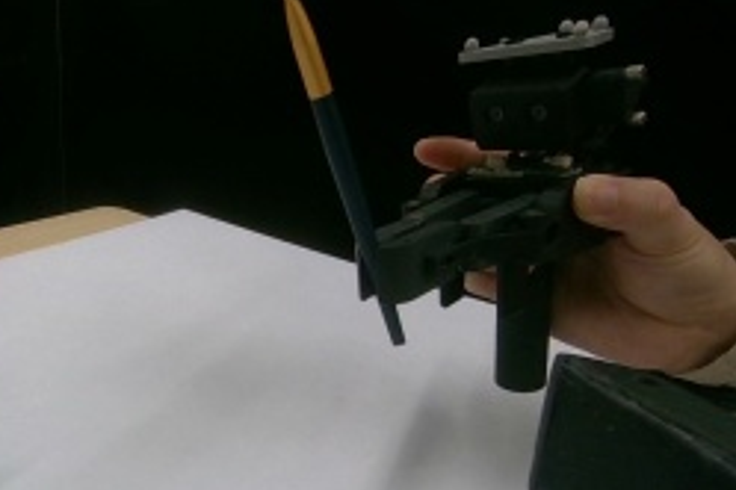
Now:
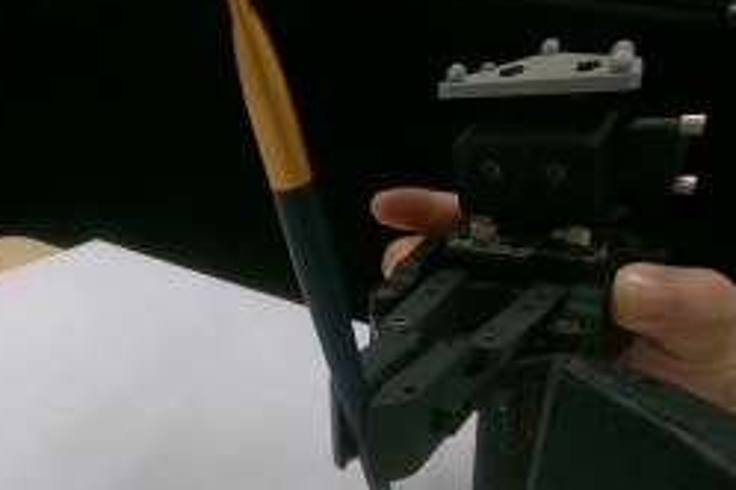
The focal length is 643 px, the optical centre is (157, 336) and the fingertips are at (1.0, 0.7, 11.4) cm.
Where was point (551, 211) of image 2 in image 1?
[537, 140]
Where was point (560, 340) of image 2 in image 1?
[527, 222]
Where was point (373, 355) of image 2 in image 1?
[389, 229]
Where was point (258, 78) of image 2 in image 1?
[299, 33]
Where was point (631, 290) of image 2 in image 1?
[587, 191]
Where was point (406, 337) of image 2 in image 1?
[416, 221]
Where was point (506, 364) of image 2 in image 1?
[485, 236]
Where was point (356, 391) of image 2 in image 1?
[370, 245]
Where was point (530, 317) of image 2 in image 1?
[509, 209]
